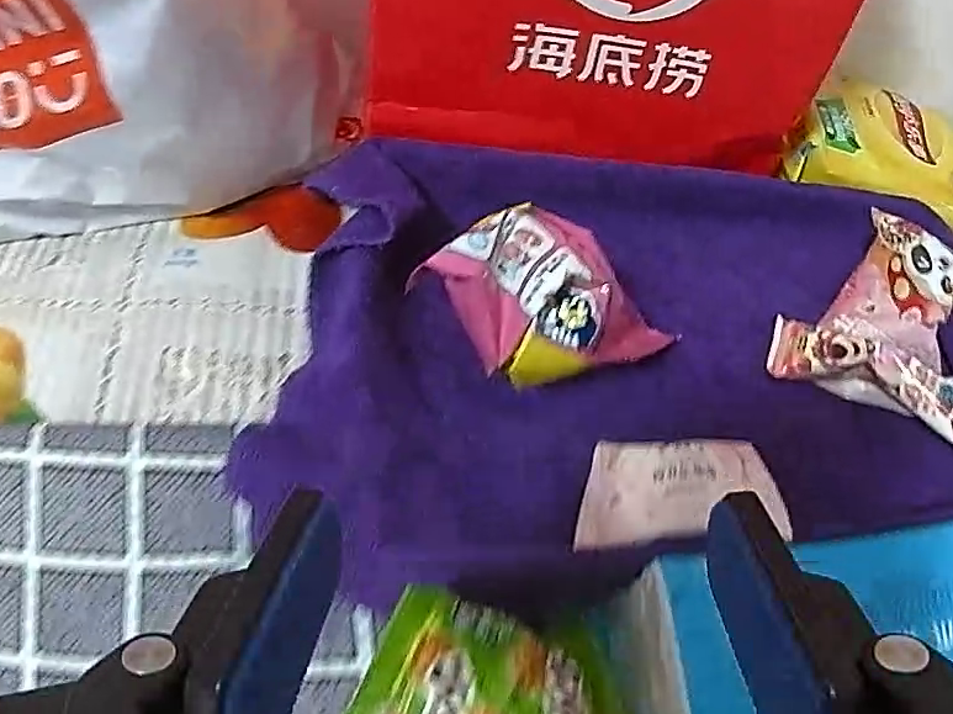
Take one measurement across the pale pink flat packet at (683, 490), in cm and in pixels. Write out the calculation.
Actual span ≈ 7.5 cm
Edges: (581, 497), (776, 484)
Span in the image = √((776 − 581)² + (497 − 484)²) = 195 px
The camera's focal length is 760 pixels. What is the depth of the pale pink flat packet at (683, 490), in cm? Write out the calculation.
Distance from the camera = focal length × actual span / span in the image = 760 × 7.5 / 195 = 29.2 cm
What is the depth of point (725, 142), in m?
0.380
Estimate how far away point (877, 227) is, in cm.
36.1
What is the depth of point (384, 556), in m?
0.228
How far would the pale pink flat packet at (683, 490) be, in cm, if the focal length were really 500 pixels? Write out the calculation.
Distance from the camera = focal length × actual span / span in the image = 500 × 7.5 / 195 = 19.2 cm
